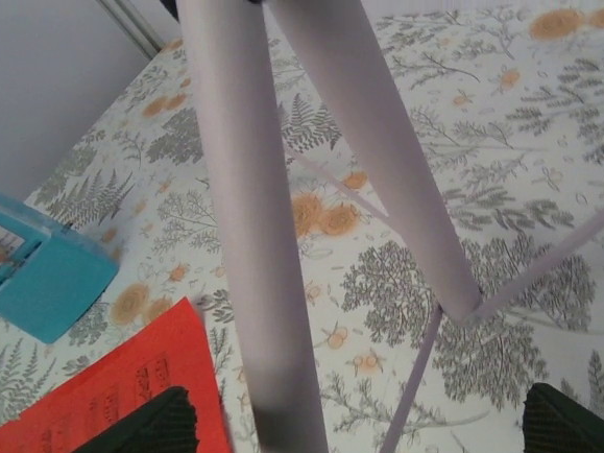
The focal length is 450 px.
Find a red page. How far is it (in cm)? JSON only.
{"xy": [162, 359], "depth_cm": 34.3}
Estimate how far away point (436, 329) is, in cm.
26.5
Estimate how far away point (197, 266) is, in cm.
38.6
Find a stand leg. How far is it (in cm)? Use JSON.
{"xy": [223, 23], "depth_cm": 6.6}
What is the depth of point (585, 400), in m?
0.214
